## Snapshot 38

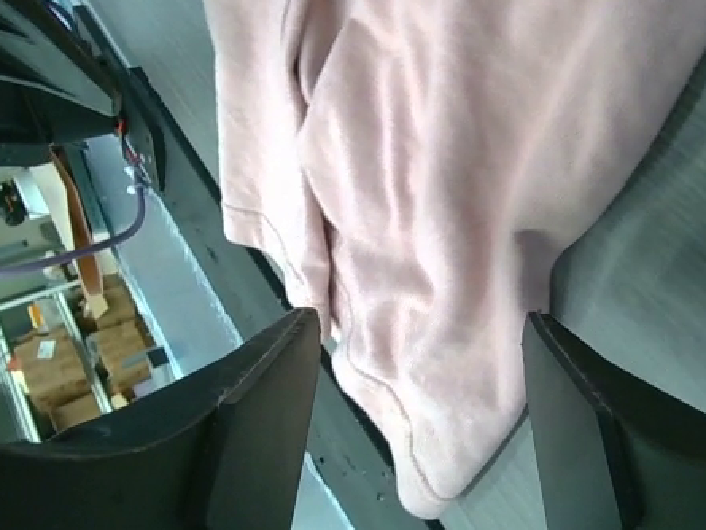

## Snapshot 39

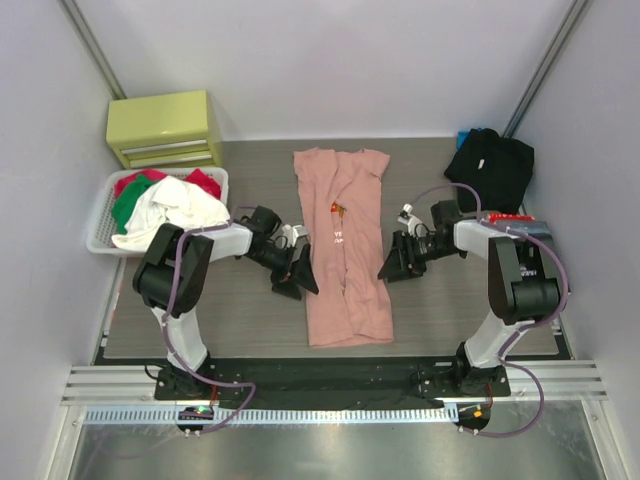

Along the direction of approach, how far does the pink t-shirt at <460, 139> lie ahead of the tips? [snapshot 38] The pink t-shirt at <460, 139>: 4.6cm.
